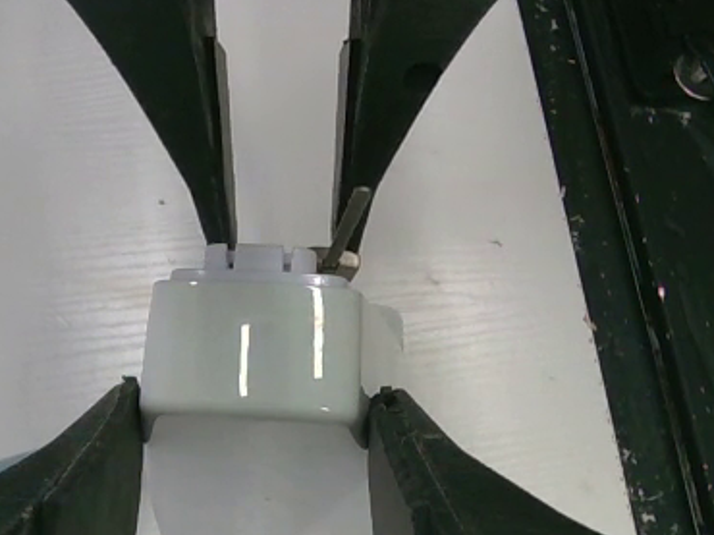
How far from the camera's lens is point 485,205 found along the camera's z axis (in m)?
0.36

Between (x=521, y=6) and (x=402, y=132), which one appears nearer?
(x=402, y=132)

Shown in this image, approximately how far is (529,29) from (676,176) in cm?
10.5

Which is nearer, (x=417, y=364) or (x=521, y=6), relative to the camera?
(x=417, y=364)

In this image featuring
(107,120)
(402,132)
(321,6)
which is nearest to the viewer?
(402,132)

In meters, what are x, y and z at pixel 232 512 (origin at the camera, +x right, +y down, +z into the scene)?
(-0.026, 0.051, 0.154)

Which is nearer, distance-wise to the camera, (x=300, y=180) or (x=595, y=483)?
(x=595, y=483)

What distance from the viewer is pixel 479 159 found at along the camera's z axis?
37.3 centimetres

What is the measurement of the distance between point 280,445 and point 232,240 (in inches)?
3.06

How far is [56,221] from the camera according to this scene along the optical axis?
338 mm

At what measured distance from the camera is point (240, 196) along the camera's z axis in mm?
352

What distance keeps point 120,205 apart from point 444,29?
0.24 metres

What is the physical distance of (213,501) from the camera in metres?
0.15

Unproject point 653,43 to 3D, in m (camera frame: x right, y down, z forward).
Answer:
(0.149, -0.113, 0.402)

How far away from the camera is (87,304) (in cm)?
32.7

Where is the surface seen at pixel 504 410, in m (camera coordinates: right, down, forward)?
(0.064, 0.063, 0.333)

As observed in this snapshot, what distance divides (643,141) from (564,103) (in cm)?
4.3

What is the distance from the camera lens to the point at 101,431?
111 mm

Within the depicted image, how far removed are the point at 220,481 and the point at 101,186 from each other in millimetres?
232

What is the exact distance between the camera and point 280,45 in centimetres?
38.1

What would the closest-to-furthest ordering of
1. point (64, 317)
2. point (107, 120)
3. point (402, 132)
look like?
point (402, 132) < point (64, 317) < point (107, 120)

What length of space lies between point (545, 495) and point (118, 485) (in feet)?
0.82

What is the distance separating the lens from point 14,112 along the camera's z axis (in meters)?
0.35
